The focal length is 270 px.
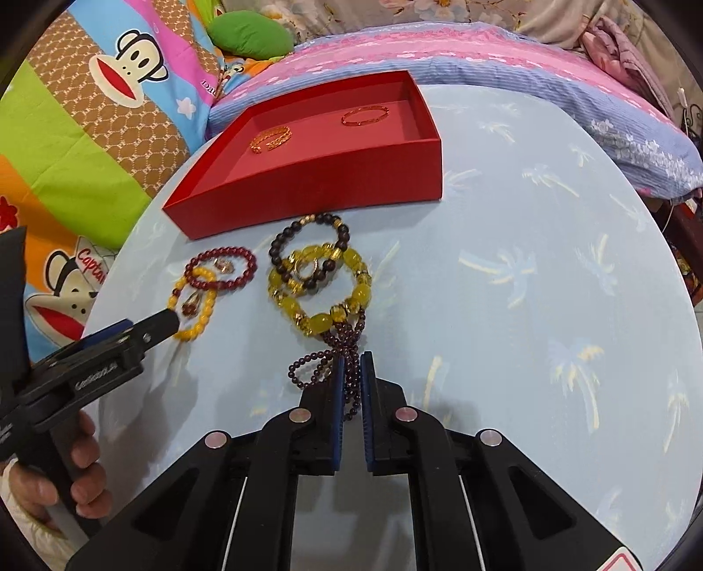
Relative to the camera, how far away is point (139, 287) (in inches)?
9.17

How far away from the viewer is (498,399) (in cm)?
11.3

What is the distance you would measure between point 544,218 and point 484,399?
5.38 inches

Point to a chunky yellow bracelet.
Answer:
(325,308)

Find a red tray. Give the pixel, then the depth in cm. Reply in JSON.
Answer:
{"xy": [308, 176], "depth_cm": 17.2}

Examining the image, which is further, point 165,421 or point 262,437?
point 165,421

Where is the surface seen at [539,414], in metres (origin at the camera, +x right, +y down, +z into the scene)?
(0.092, 0.059, 0.102)

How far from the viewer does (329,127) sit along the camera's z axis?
296 millimetres

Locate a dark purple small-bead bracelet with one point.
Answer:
(317, 365)

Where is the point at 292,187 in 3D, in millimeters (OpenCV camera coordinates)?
(-43, -78, 181)

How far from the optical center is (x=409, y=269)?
0.163 meters

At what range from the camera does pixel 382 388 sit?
9.4cm

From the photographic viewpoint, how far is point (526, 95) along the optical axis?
0.277 meters

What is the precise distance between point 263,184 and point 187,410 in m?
0.168

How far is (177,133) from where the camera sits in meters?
0.377

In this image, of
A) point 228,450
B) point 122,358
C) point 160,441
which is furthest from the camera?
point 160,441

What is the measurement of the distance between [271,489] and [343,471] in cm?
7.9

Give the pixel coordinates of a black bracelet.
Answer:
(308, 246)

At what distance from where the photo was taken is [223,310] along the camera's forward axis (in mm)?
184

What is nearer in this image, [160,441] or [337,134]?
[160,441]

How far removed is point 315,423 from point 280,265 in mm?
122
